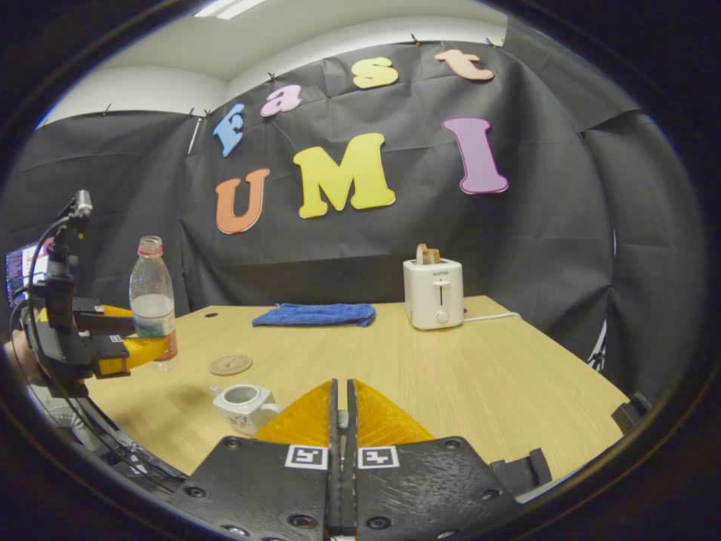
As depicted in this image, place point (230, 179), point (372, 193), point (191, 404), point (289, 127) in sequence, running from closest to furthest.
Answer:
point (191, 404)
point (372, 193)
point (289, 127)
point (230, 179)

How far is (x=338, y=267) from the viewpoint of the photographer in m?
0.779

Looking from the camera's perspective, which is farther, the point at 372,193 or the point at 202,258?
the point at 202,258

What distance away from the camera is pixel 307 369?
1.241 feet

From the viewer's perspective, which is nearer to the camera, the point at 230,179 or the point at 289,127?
the point at 289,127

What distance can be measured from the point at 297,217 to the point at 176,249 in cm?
74.9

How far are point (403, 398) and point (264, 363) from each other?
275 millimetres

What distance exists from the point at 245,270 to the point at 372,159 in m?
0.677

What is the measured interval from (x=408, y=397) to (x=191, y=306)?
120.6cm

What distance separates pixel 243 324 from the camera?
66.3 centimetres

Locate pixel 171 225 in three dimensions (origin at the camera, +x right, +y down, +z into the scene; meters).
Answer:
(-0.984, -0.279, 0.945)

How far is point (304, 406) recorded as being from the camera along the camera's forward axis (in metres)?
0.103

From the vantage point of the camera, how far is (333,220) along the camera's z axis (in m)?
0.781

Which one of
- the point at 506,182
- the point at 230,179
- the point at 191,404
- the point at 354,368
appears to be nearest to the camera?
the point at 191,404

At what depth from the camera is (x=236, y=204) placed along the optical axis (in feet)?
2.981

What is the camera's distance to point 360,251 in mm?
754

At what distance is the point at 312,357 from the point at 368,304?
0.328 metres

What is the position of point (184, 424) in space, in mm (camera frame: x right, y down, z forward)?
(-229, 230, 183)

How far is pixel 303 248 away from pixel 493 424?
77.9 centimetres

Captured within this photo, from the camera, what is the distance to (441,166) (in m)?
0.626

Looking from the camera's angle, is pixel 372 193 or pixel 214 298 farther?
pixel 214 298

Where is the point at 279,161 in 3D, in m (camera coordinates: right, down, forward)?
(-0.324, -0.509, 0.841)

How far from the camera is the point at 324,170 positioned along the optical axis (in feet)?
2.565
